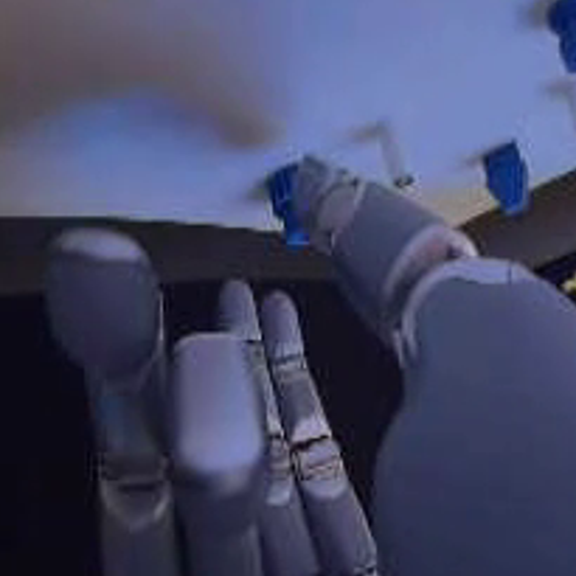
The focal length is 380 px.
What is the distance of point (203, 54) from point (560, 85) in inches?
4.94

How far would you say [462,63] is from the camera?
103mm

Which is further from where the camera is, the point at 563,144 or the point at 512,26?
the point at 563,144

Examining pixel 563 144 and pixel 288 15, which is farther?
pixel 563 144

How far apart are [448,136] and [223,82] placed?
94 millimetres

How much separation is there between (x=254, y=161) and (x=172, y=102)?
0.133 feet

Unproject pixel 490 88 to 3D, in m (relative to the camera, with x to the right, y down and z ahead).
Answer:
(0.067, -0.060, 0.116)

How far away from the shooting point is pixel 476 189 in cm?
20.0

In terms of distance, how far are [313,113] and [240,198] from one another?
48 millimetres

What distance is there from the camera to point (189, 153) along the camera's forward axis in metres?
0.119

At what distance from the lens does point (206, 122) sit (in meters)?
0.109

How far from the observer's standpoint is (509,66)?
0.105 metres

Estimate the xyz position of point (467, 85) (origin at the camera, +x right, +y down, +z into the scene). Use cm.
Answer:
(5.7, -5.7, 11.4)

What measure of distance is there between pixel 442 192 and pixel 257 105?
12.7cm

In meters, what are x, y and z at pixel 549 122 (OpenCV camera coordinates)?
(0.112, -0.065, 0.138)

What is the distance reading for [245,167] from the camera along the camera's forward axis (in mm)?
135

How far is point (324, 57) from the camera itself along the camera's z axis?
3.77 inches

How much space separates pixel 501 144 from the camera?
0.508 ft

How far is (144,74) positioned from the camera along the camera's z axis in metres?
0.086

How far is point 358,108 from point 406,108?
0.059ft
